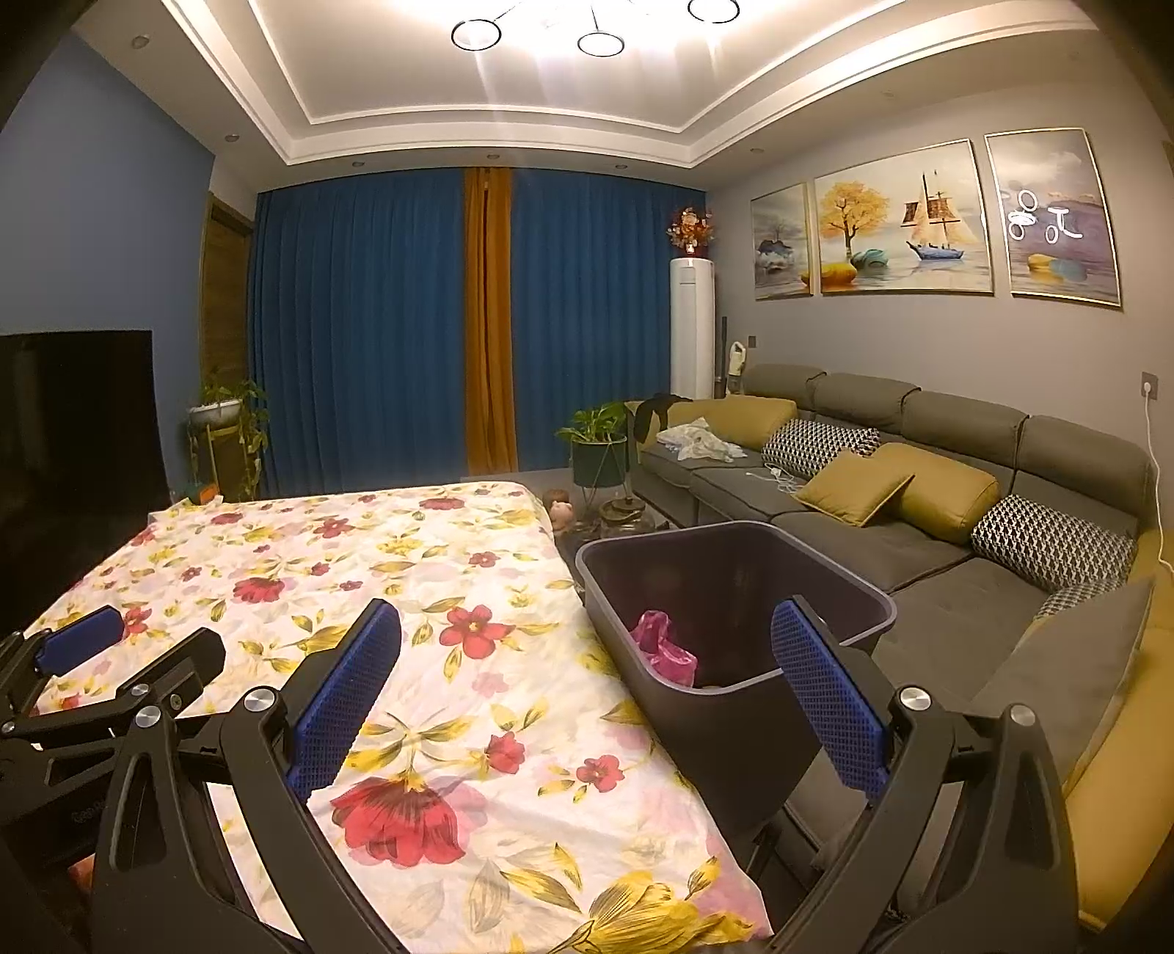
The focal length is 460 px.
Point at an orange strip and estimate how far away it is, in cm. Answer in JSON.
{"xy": [489, 316], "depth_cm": 305.3}
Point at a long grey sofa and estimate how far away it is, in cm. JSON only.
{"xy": [966, 425], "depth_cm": 139.5}
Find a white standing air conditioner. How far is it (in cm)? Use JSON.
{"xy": [692, 327], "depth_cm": 323.0}
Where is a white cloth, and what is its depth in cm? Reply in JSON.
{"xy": [412, 588], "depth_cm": 45.7}
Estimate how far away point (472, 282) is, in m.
2.960
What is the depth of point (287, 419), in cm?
273.8
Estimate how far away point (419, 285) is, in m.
2.849
